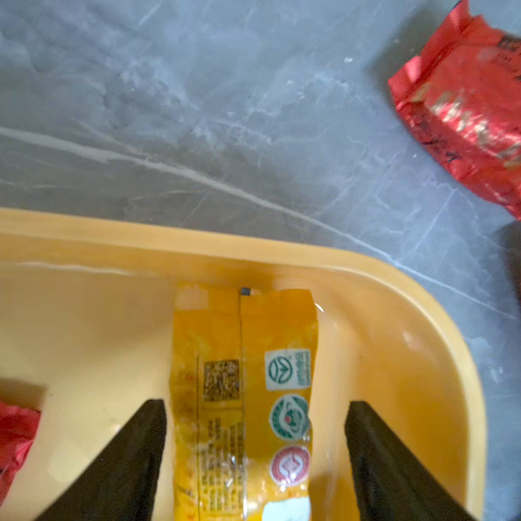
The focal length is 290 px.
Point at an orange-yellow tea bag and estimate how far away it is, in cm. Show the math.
Position in the image: (244, 339)
Edges: (172, 402), (307, 408)
Size in pixels = sqrt((307 - 172)**2 + (408 - 402)**2) = 135 px
True size ~ 4.6 cm
Distance = focal length * true size / size in pixels = 290 * 4.6 / 135 = 9.9 cm
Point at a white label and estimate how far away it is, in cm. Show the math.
Position in the image: (288, 366)
Edges: (265, 370), (310, 368)
Size in pixels = sqrt((310 - 265)**2 + (370 - 368)**2) = 45 px
True size ~ 1.6 cm
Distance = focal length * true size / size in pixels = 290 * 1.6 / 45 = 10.3 cm
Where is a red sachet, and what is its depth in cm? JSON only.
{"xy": [496, 113], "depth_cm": 12.4}
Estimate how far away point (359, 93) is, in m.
0.149
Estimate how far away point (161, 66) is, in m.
0.139
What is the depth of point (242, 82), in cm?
14.3
